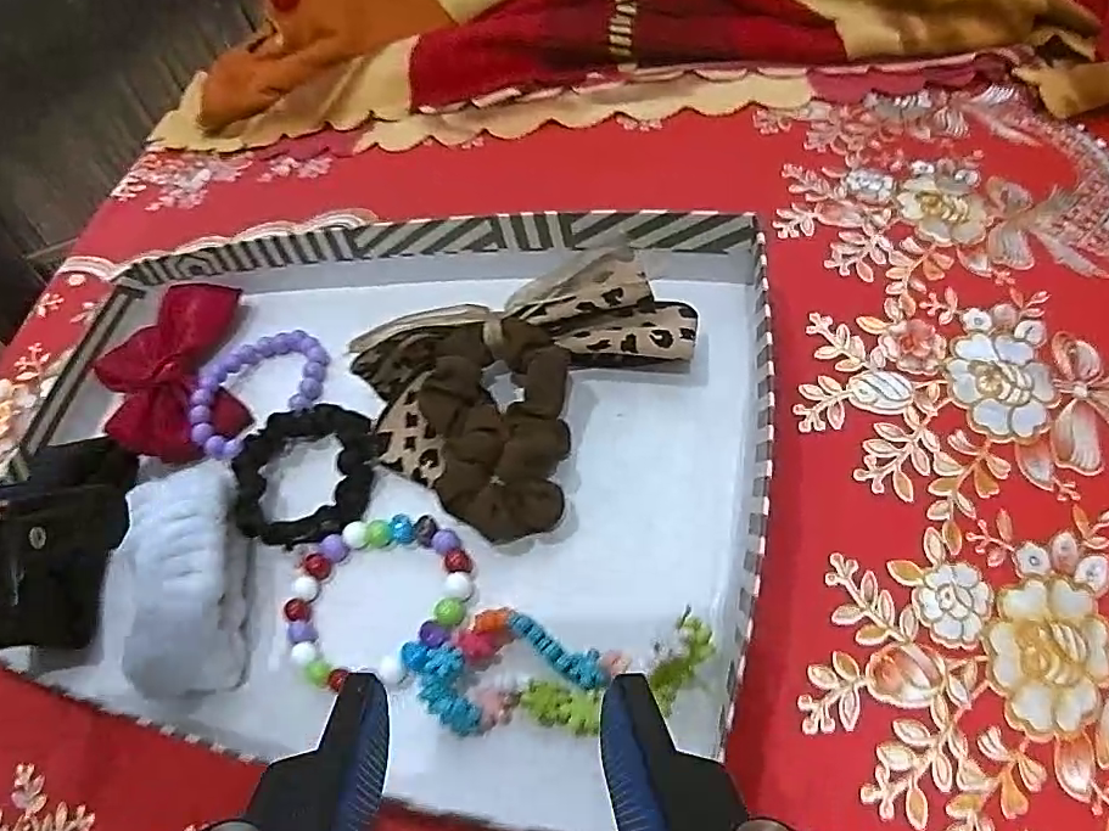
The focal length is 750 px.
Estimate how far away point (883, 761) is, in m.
0.187
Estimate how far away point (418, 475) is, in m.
0.276
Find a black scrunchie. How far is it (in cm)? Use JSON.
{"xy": [323, 420], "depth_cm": 29.6}
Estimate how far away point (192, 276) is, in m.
0.373
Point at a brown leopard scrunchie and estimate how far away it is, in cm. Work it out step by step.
Position in the image: (498, 459)
Edges: (436, 430), (567, 430)
Span in the image = 567 - 436 = 131 px
Physical span: about 4.7 cm
Distance from the camera = focal length * physical span / span in the image = 750 * 4.7 / 131 = 26.9 cm
